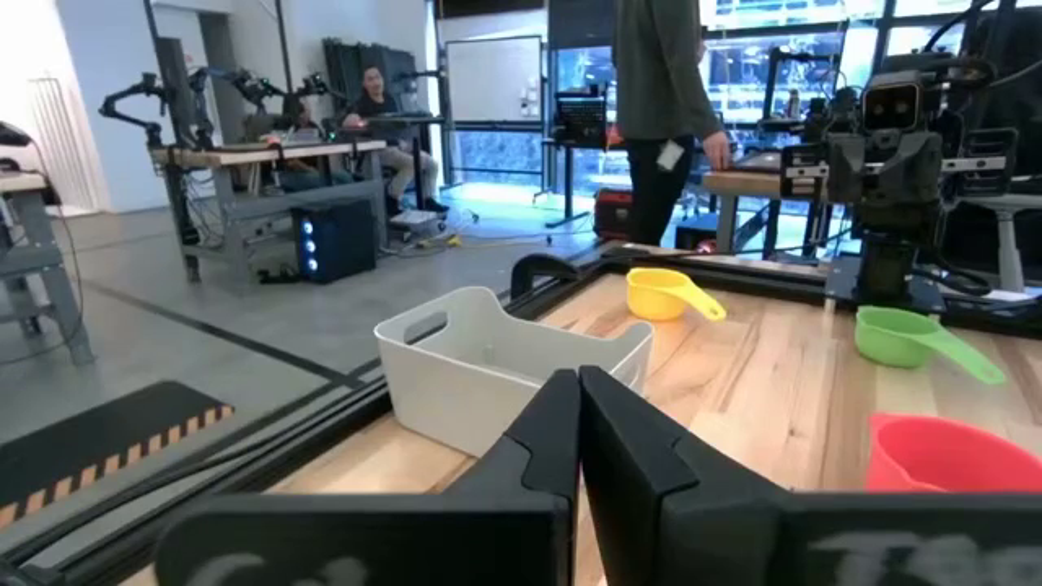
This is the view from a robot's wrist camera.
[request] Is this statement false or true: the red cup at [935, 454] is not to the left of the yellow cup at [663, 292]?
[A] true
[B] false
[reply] [A]
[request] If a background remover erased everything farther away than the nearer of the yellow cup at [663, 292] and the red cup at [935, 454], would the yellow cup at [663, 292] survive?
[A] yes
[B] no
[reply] [B]
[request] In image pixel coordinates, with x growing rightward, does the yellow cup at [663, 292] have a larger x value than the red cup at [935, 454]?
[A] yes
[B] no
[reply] [B]
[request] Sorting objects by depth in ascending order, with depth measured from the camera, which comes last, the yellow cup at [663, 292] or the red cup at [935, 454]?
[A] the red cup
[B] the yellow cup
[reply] [B]
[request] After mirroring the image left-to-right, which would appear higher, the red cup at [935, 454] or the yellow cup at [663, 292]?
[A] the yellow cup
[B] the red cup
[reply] [A]
